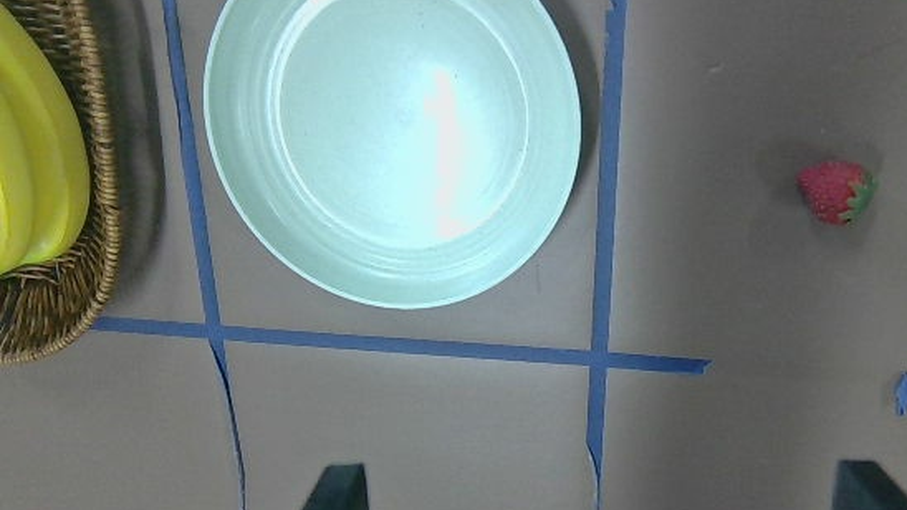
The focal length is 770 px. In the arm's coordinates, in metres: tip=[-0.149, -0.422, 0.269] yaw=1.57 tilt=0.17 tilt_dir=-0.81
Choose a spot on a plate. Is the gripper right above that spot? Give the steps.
Plate: at (391, 95)
Spot straight below the gripper: (637, 203)
Gap right in the picture: about -0.128 m
Gap up in the picture: about 0.059 m
Picture right, in the arm's axes = (cos(yaw), sin(yaw)) = (cos(1.57), sin(1.57)) = (0.001, 1.000)
Picture up, in the arm's axes = (-sin(yaw), cos(yaw)) = (-1.000, 0.001)
Move = gap right * picture right + gap up * picture up = -0.128 * (0.001, 1.000) + 0.059 * (-1.000, 0.001) = (-0.059, -0.128) m
New position = tip + move = (-0.149, -0.422) + (-0.059, -0.128) = (-0.208, -0.550) m
Length of the move = sqrt((-0.059)^2 + (-0.128)^2) = 0.141 m
Lined up (within 0.02 m)? 0.141 >= 0.02, so no
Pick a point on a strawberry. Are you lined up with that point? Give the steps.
Strawberry: at (836, 187)
Spot straight below the gripper: (637, 203)
Gap right in the picture: about 0.095 m
Gap up in the picture: about 0.014 m
Picture right, in the arm's axes = (cos(yaw), sin(yaw)) = (cos(1.57), sin(1.57)) = (0.001, 1.000)
Picture up, in the arm's axes = (-sin(yaw), cos(yaw)) = (-1.000, 0.001)
Move = gap right * picture right + gap up * picture up = 0.095 * (0.001, 1.000) + 0.014 * (-1.000, 0.001) = (-0.014, 0.095) m
New position = tip + move = (-0.149, -0.422) + (-0.014, 0.095) = (-0.163, -0.327) m
Length of the move = sqrt((-0.014)^2 + 0.095^2) = 0.096 m
Lined up (within 0.02 m)? 0.096 >= 0.02, so no
